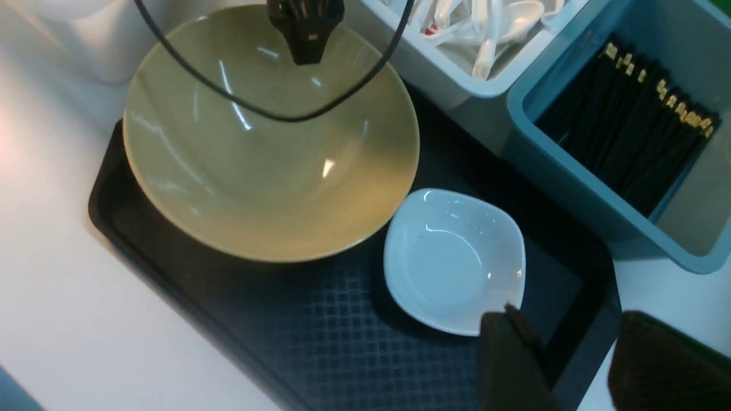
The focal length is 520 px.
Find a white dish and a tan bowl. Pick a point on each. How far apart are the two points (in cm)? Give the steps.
White dish: pixel (455, 246), depth ≈ 46.8 cm
Tan bowl: pixel (280, 192), depth ≈ 44.4 cm
Offset across the image ≈ 16.1 cm
Depth offset = 46.8 - 44.4 = 2.4 cm
Straight-line distance = sqrt(offset across the image^2 + depth offset^2) = sqrt(16.1^2 + 2.4^2) = 16.3 cm
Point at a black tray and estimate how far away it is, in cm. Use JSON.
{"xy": [308, 321], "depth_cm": 42.2}
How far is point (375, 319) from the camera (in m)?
0.435
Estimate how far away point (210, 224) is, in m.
0.380
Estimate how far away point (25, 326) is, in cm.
37.5
